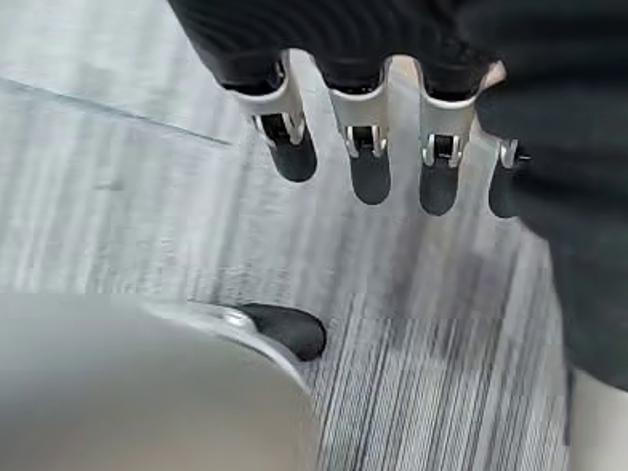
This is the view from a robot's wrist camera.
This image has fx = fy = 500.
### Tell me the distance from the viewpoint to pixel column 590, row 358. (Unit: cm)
5.9cm

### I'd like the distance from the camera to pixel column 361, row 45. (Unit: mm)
89mm

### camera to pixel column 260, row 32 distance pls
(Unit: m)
0.092m

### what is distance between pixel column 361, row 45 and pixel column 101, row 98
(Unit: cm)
62.7cm

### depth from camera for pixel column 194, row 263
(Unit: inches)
24.3in

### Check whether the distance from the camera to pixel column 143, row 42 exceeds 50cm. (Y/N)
Y

